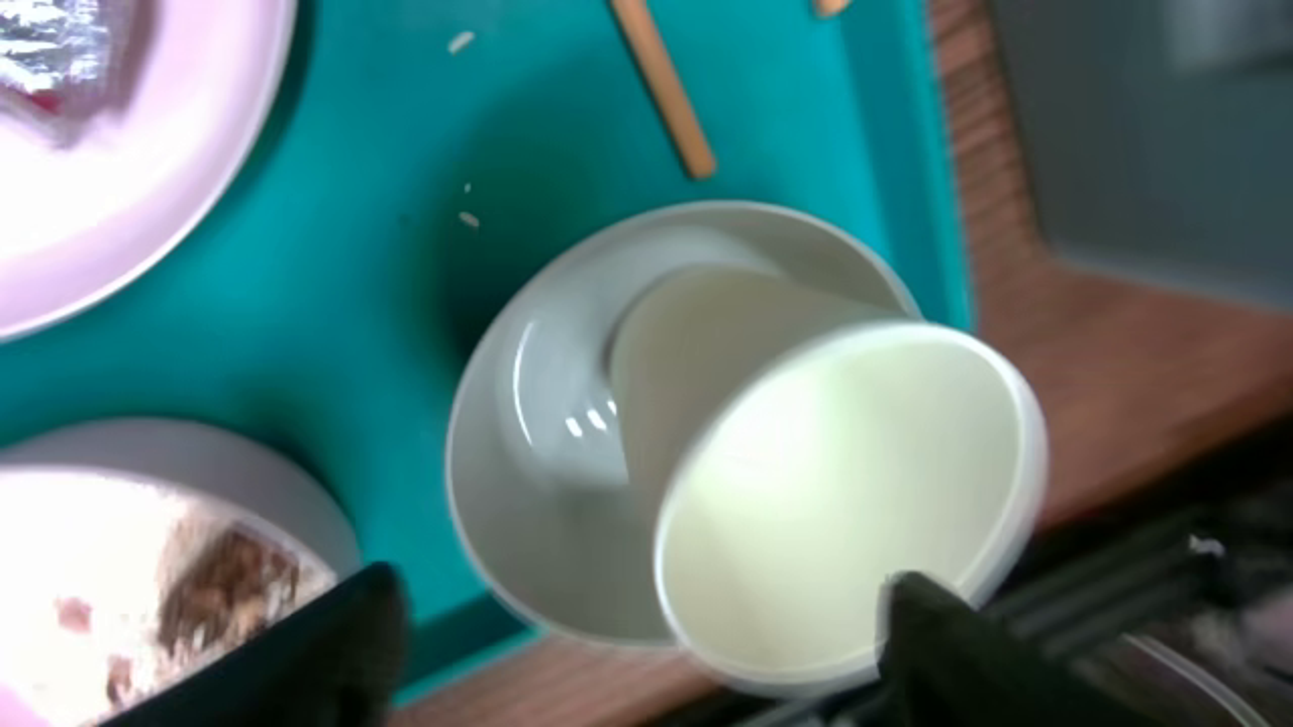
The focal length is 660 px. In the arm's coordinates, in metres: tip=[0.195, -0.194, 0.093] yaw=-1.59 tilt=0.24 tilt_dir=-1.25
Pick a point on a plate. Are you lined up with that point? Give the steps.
Plate: pixel (106, 200)
Spot straight below the gripper: (569, 364)
Error right in the image ≈ -0.100 m
Error up in the image ≈ 0.046 m
Image right, in the arm's axes = (cos(yaw), sin(yaw)) = (cos(-1.59), sin(-1.59)) = (-0.019, -1.000)
Image up, in the arm's axes = (-sin(yaw), cos(yaw)) = (1.000, -0.019)
Move = error right · image right + error up · image up = -0.100 · (-0.019, -1.000) + 0.046 · (1.000, -0.019) = (0.048, 0.099) m
Target = tip + move = (0.195, -0.194) + (0.048, 0.099) = (0.243, -0.095) m
Length of the move = √(0.048² + 0.099²) = 0.110 m
Lined up (within 0.02 m)? 0.110 ≥ 0.02, so no
